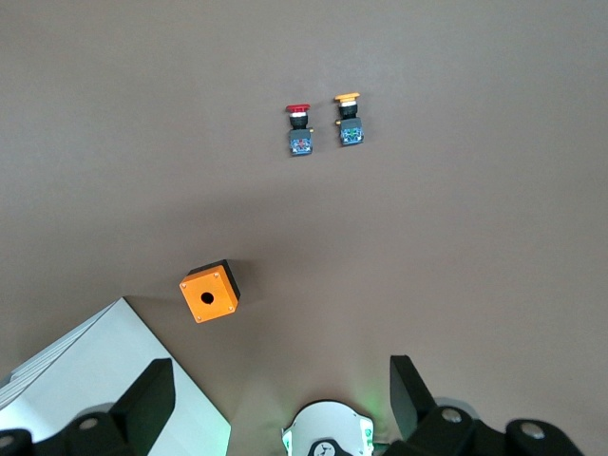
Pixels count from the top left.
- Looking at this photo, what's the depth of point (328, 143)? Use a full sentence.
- The depth of point (328, 143) is 609 mm.
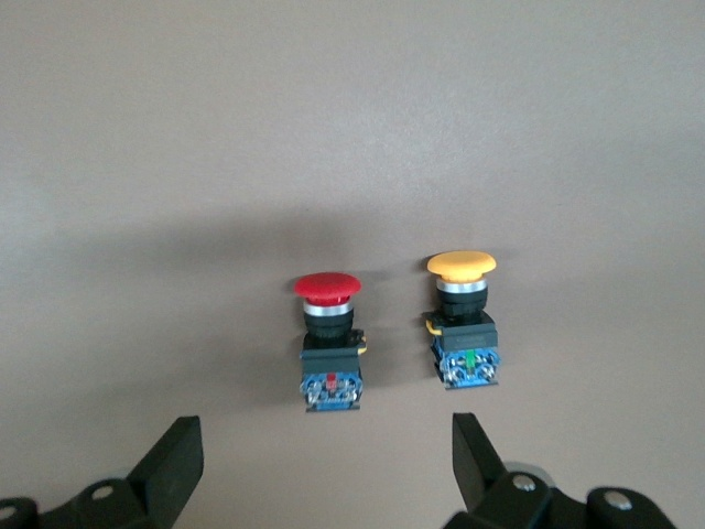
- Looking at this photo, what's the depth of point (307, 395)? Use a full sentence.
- The depth of point (307, 395) is 248 mm.
